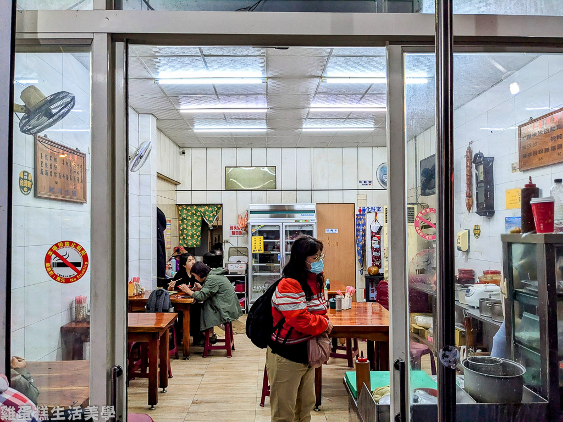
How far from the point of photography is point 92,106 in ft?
4.28

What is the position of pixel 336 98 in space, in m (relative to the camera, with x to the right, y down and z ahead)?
(0.70, -1.43, 4.99)

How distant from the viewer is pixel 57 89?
1318 mm

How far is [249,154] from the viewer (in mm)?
8031

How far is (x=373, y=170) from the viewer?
8.07 metres

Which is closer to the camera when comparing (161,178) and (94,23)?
(94,23)

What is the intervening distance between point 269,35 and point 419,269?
3.17 feet

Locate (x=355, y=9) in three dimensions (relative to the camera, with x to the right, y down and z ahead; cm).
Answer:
(26, -72, 141)

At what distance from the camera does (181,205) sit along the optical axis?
793cm

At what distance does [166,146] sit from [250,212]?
1.93m

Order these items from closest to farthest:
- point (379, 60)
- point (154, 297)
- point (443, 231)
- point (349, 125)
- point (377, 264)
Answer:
point (443, 231)
point (379, 60)
point (154, 297)
point (349, 125)
point (377, 264)

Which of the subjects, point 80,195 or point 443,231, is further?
point 80,195

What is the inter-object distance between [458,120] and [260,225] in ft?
20.5

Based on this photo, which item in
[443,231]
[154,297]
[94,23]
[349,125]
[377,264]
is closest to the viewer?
[443,231]

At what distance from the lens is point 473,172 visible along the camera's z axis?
1387mm

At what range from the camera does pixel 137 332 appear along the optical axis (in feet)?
11.9

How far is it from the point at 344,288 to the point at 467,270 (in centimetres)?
479

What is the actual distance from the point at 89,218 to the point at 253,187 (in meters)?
6.74

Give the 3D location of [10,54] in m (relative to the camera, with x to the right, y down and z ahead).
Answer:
(-0.80, -0.47, 1.17)

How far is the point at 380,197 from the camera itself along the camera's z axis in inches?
318

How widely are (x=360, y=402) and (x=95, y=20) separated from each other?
1.96 meters

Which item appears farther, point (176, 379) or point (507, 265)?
point (176, 379)

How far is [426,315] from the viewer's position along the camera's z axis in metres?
1.38
